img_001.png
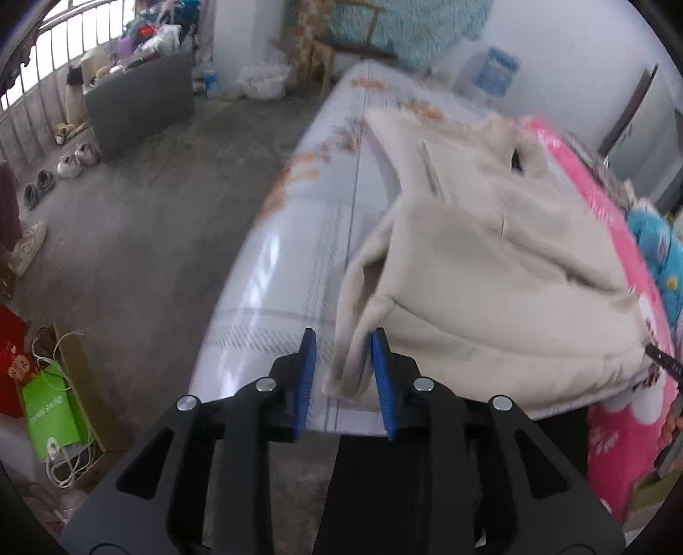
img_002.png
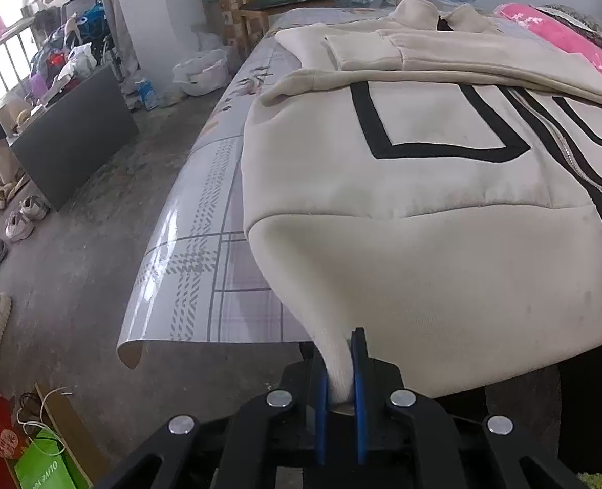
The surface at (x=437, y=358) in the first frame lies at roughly 13.5 cm from the camera.
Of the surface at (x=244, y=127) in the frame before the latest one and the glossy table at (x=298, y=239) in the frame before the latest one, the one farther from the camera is the surface at (x=244, y=127) in the frame before the latest one.
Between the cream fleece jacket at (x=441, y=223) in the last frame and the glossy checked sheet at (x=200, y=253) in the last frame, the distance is 12.5 cm.
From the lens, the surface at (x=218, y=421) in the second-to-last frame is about 6.2 cm away.
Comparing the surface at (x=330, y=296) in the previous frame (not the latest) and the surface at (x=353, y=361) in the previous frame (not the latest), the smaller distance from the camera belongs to the surface at (x=353, y=361) in the previous frame (not the latest).
